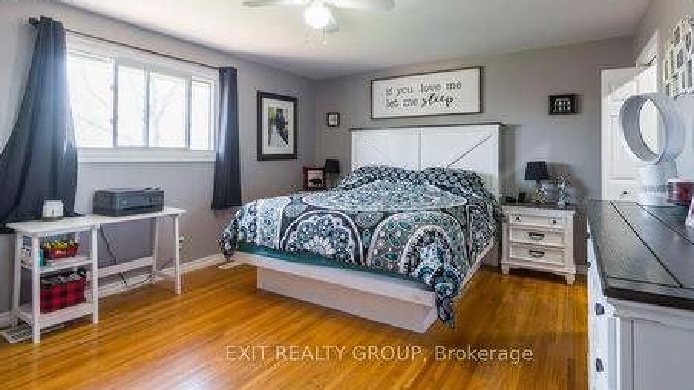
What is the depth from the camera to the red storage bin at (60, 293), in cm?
236.3
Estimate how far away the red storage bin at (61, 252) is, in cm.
238.5
